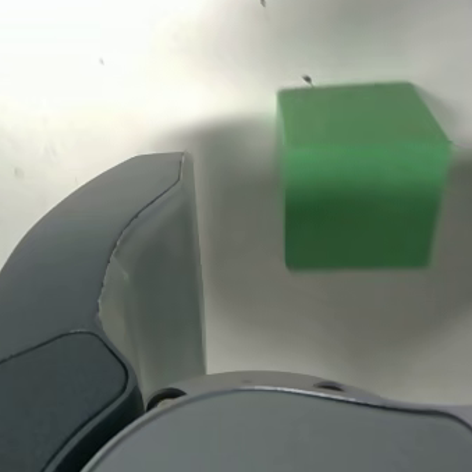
The breadth of the cube is about 4.0 cm.
